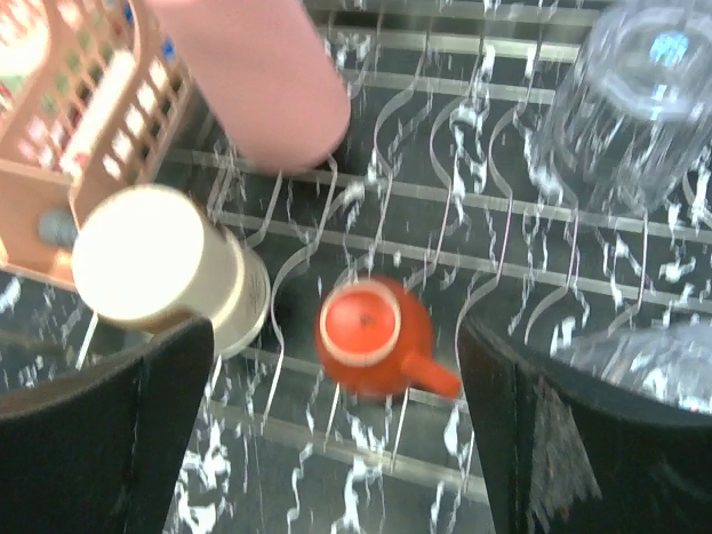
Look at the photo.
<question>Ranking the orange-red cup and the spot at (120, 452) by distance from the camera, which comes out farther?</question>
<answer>The orange-red cup</answer>
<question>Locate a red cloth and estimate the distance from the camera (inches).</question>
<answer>I'd need a view that shows the red cloth, and this one doesn't.</answer>
